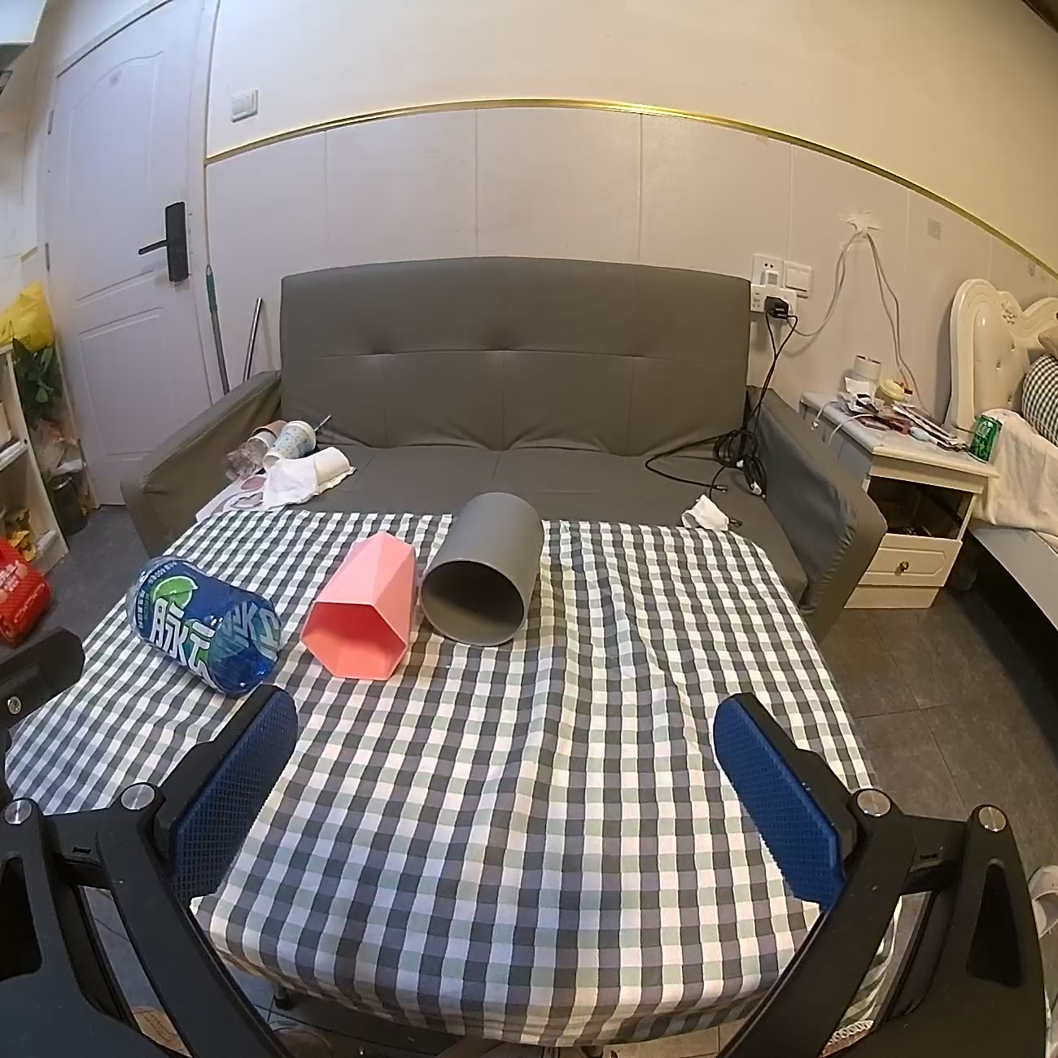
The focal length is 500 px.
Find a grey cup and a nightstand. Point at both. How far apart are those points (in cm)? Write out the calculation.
Grey cup: pixel (478, 585), depth ≈ 37.5 cm
Nightstand: pixel (907, 563), depth ≈ 100.4 cm
Offset in the image plane ≈ 106.1 cm
Depth offset = 100.4 - 37.5 = 62.9 cm
Distance = √(offset in the image plane² + depth offset²) = √(106.1² + 62.9²) = 123.3 cm
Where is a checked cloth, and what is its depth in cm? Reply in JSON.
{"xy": [514, 842], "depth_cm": 21.5}
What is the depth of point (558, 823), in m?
0.226
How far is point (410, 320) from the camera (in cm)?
107.5
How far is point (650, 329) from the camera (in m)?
1.030
